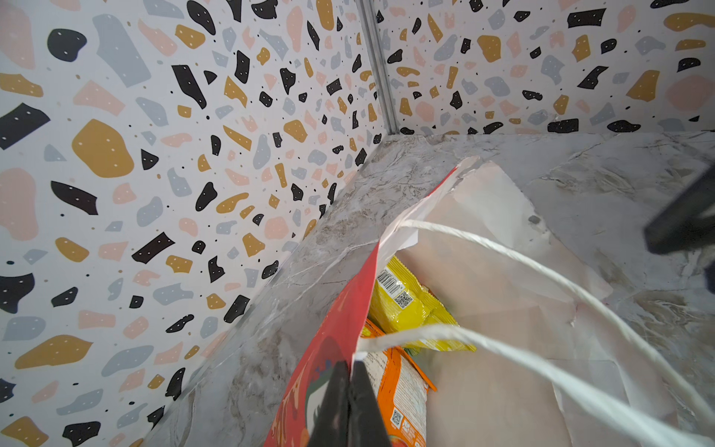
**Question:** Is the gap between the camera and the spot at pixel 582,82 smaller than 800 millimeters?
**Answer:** yes

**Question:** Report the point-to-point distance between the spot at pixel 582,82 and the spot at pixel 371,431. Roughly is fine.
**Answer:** 704 millimeters

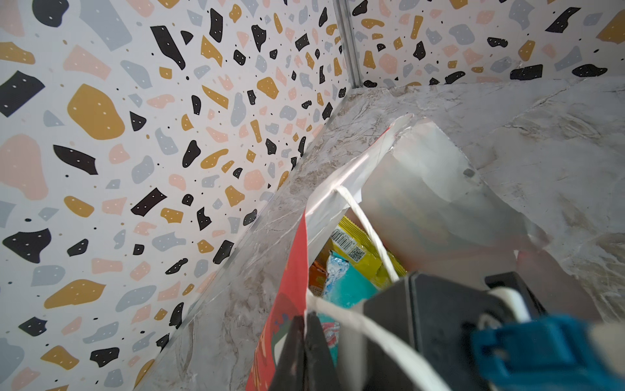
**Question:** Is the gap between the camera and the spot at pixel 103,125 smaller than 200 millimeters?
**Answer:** no

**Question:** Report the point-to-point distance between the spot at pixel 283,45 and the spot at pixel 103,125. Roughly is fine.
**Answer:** 390 millimeters

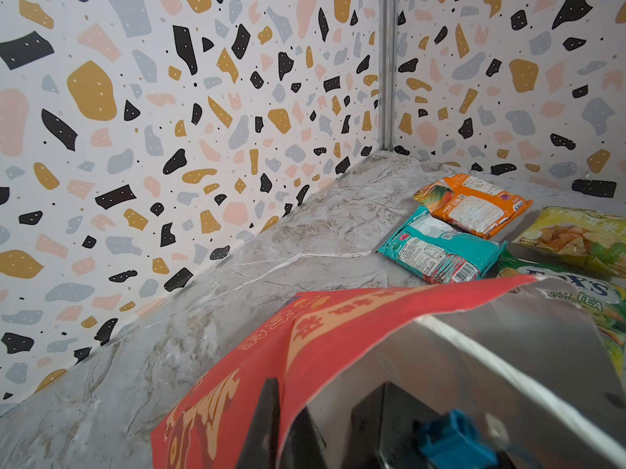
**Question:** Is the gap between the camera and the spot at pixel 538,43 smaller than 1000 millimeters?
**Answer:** yes

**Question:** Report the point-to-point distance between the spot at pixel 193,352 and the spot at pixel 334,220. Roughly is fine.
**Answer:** 354 millimeters

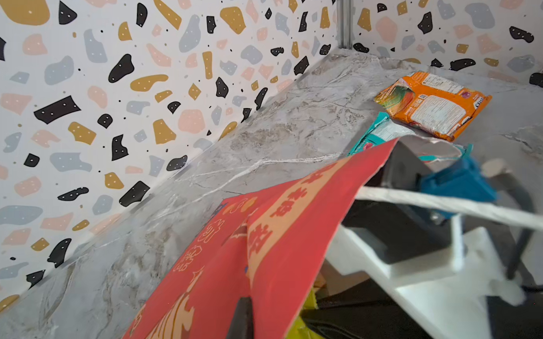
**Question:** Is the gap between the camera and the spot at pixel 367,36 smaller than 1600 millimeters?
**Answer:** yes

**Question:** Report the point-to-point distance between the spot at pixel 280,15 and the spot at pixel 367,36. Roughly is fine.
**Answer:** 258 millimeters

